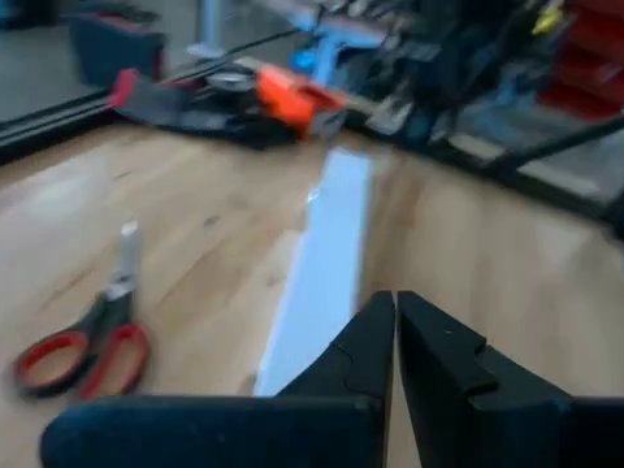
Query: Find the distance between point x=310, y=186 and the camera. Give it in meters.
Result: 0.546 meters
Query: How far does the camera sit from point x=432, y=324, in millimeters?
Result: 81 millimeters
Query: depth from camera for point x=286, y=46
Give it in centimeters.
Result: 374.3 centimeters
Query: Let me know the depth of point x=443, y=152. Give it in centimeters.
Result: 70.2 centimeters
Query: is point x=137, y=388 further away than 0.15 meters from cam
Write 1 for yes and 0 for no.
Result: 1
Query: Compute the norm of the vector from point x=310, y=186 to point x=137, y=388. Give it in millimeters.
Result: 326 millimeters
